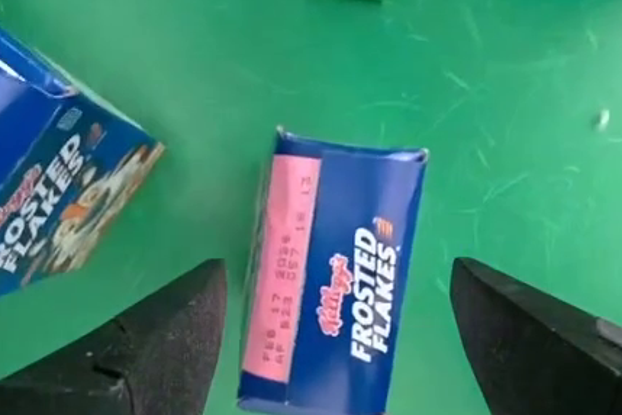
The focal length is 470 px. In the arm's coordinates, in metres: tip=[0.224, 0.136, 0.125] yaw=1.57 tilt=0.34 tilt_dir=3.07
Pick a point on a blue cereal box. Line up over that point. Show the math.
Blue cereal box: at (335, 235)
Where the gripper would land: (348, 277)
Error right in the image ≈ -0.004 m
Error up in the image ≈ 0.010 m
Image right, in the arm's axes = (cos(yaw), sin(yaw)) = (cos(1.57), sin(1.57)) = (0.001, 1.000)
Image up, in the arm's axes = (-sin(yaw), cos(yaw)) = (-1.000, 0.001)
Move = error right · image right + error up · image up = -0.004 · (0.001, 1.000) + 0.010 · (-1.000, 0.001) = (-0.010, -0.004) m
Target = tip + move = (0.224, 0.136) + (-0.010, -0.004) = (0.214, 0.132) m
Distance to move = √((-0.010)² + (-0.004)²) = 0.011 m
Lined up already (within 0.02 m)? 0.011 < 0.02, so yes
